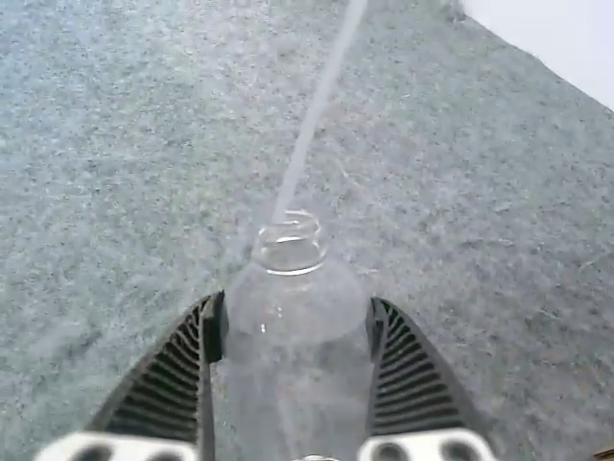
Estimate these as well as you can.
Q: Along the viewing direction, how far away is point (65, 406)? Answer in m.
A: 0.197
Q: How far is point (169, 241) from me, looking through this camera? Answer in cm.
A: 24.9
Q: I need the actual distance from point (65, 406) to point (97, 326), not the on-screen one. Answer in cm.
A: 3.9
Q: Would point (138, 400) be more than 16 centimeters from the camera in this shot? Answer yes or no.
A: No.
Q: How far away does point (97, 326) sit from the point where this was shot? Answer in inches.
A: 8.6
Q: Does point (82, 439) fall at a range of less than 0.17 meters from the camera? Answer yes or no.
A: Yes.
